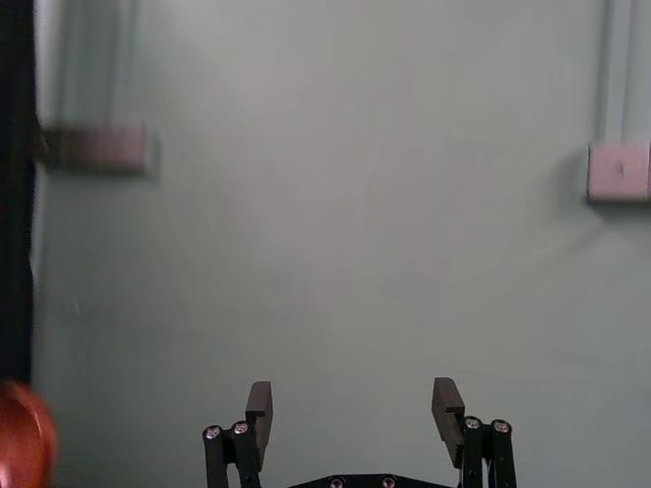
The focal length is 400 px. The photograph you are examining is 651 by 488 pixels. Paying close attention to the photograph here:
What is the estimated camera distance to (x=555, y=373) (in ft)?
2.18

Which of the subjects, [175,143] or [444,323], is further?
[175,143]

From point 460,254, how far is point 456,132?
215 millimetres

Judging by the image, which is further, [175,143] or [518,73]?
[175,143]

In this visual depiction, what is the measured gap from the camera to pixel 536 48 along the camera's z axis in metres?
0.68

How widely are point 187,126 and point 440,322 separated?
61.1cm

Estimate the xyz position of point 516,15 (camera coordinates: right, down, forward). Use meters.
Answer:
(0.332, -0.398, 0.687)

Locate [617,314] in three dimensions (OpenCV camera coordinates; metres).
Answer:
(0.482, 0.115, 0.651)

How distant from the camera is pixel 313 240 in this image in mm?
744

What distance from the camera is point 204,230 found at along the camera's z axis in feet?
2.57

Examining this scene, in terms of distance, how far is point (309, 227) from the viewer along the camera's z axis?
74.6 cm

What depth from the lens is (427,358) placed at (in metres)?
0.70

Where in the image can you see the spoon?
(23,437)

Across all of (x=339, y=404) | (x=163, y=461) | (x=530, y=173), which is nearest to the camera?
(x=530, y=173)

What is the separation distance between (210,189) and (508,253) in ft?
1.84

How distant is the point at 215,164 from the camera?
782 millimetres

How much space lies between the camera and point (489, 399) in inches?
26.83

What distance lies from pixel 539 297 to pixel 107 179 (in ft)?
2.81
